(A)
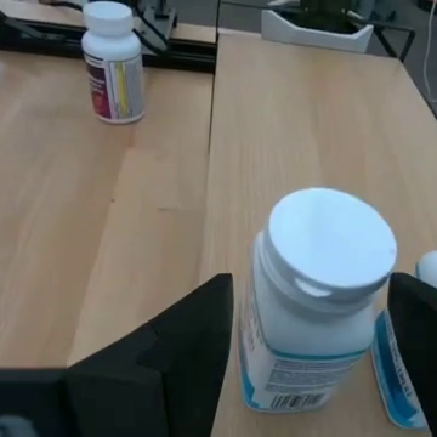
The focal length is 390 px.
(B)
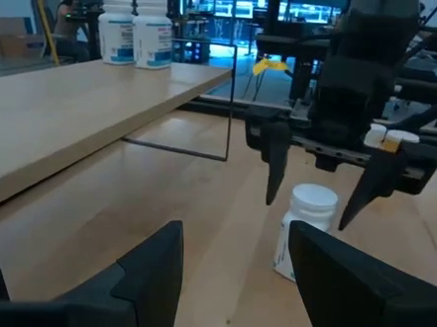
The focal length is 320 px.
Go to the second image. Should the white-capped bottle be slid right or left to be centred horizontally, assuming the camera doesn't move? Right
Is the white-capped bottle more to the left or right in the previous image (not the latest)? Right
